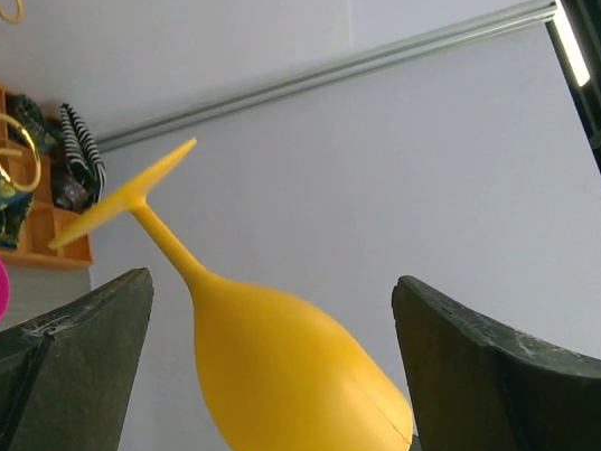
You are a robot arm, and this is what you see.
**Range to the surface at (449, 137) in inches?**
31.6in.

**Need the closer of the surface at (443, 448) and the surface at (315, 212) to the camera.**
The surface at (443, 448).

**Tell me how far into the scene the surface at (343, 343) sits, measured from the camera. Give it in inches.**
7.8in.

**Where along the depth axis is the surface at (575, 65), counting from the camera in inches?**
107.0in.

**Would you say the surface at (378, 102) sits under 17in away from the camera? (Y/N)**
N.

